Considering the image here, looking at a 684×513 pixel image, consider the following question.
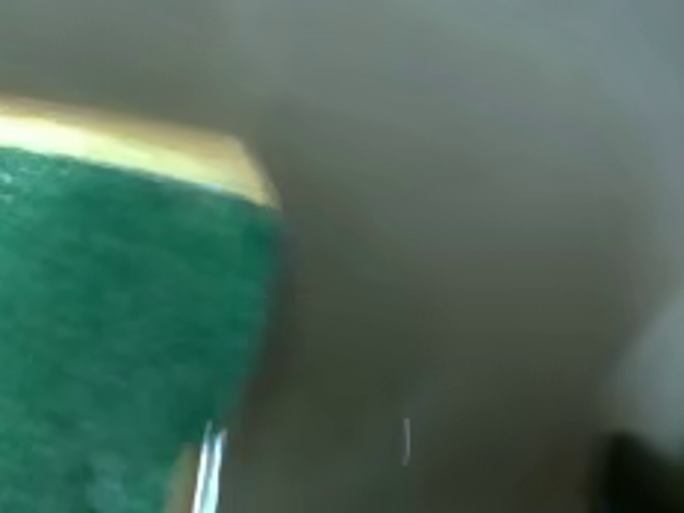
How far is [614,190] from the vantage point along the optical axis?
138 millimetres

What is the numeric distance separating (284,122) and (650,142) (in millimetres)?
51

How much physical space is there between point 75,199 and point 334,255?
4.7cm

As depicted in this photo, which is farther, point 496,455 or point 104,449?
point 496,455

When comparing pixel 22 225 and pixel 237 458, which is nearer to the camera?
pixel 22 225

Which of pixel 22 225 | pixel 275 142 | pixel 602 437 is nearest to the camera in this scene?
pixel 22 225

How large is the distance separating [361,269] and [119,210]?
0.047m

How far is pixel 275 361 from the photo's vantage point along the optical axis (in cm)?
13.2

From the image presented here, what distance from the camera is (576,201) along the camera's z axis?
137 mm

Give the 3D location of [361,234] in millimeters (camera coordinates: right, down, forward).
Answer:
(2, -3, 131)

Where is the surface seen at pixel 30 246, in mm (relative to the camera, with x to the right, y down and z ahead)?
(-30, -1, 91)

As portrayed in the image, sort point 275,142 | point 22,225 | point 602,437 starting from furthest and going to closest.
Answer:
point 602,437 → point 275,142 → point 22,225

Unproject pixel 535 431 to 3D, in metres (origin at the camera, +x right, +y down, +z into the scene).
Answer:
(0.027, 0.024, 0.143)

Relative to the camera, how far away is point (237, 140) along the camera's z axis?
124 millimetres

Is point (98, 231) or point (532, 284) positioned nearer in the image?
point (98, 231)

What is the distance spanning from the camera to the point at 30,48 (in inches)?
4.55

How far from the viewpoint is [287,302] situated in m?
0.130

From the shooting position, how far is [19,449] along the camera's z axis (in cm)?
9.6

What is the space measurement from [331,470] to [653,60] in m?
0.072

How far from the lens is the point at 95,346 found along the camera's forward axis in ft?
0.311

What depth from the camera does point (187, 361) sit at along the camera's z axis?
9.8cm

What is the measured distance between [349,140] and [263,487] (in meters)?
0.049
